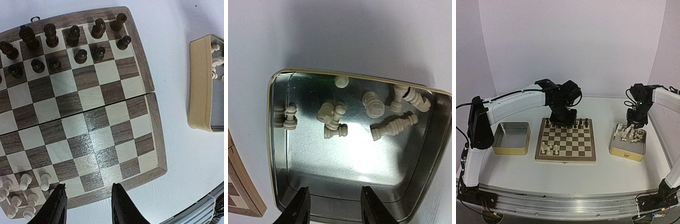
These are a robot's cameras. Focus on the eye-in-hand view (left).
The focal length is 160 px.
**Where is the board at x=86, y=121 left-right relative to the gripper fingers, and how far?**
0.6 centimetres left, more or less.

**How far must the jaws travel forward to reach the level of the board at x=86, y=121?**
12.3 centimetres along the approach axis.

